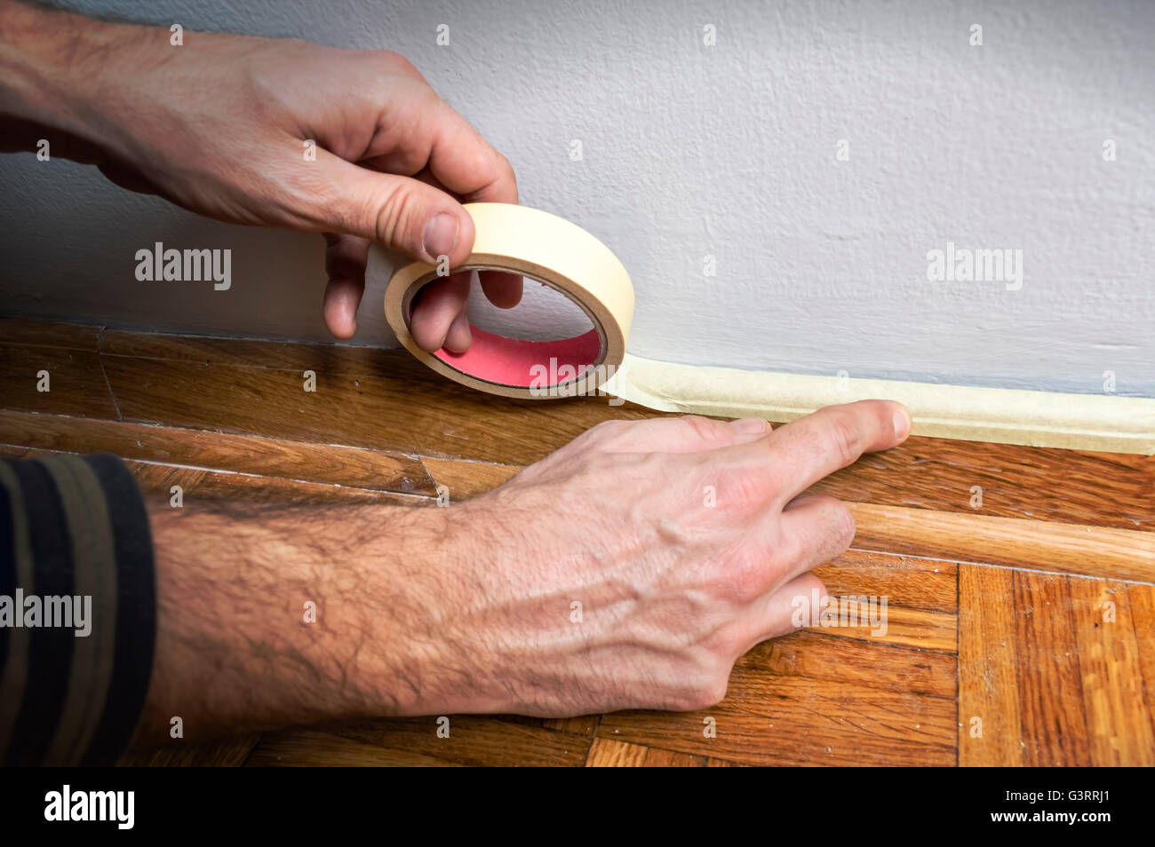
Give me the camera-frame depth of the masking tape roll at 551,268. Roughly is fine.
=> approx. 43 centimetres
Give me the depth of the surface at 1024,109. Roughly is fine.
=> approx. 39 centimetres
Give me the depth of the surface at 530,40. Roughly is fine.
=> approx. 43 centimetres
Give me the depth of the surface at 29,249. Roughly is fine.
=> approx. 58 centimetres
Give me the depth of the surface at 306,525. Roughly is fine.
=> approx. 42 centimetres
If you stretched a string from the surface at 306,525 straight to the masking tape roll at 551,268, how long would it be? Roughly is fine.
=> approx. 14 centimetres
